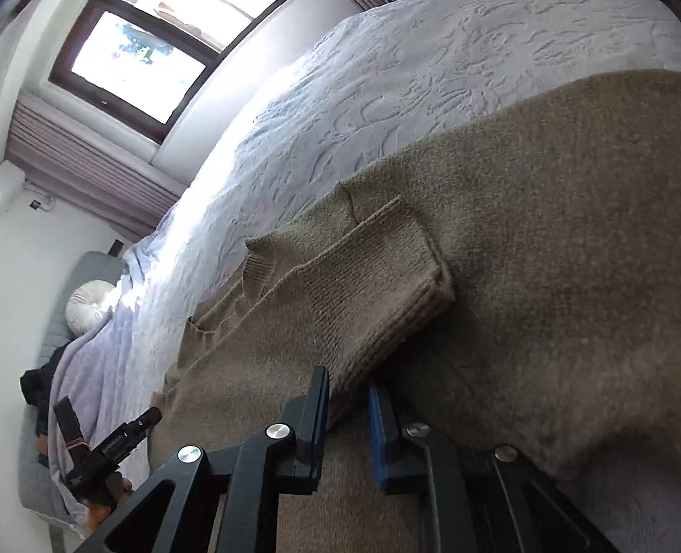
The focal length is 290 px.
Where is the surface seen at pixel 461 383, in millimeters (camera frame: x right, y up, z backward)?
(41, -35, -87)

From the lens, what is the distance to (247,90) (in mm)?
1391

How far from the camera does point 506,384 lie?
7.8 centimetres

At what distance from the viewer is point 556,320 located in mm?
71

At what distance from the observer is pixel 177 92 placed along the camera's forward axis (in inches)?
57.26

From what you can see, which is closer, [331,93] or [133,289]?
[331,93]

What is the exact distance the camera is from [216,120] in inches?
58.68

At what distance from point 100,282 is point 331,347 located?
172.2 centimetres

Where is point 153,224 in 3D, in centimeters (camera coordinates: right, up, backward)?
(-142.9, 42.7, -189.7)

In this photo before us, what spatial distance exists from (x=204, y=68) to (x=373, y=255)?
199.6 centimetres

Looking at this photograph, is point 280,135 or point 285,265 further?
point 280,135

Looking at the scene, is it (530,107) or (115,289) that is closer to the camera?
(530,107)

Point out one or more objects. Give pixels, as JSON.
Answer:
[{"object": "window", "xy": [153, 54]}]

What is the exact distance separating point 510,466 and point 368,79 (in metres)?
0.31

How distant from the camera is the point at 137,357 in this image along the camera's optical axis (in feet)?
2.18

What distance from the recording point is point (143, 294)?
3.304ft

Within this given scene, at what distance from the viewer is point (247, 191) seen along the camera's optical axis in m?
0.34

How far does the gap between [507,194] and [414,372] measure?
0.08 metres
